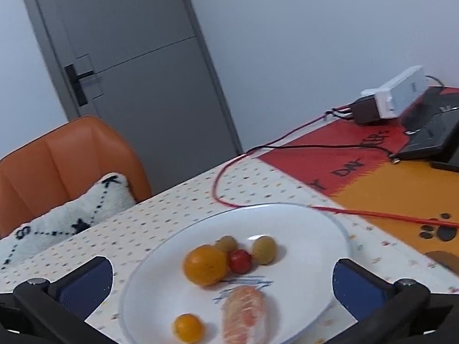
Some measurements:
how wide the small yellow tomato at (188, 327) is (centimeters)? 2.7 cm
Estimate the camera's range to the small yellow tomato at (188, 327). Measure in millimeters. 254 mm
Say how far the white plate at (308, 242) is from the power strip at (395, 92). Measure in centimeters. 34.9 cm
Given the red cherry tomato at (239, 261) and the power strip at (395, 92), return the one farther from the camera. the power strip
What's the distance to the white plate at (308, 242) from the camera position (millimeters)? 312 mm
